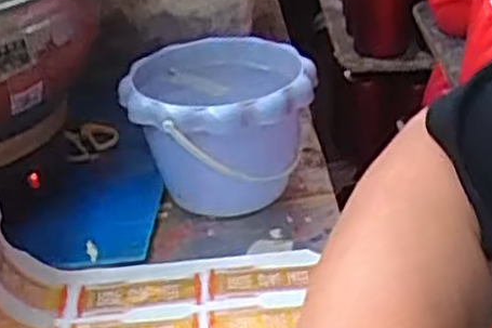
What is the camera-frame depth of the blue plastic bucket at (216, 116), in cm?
69.2
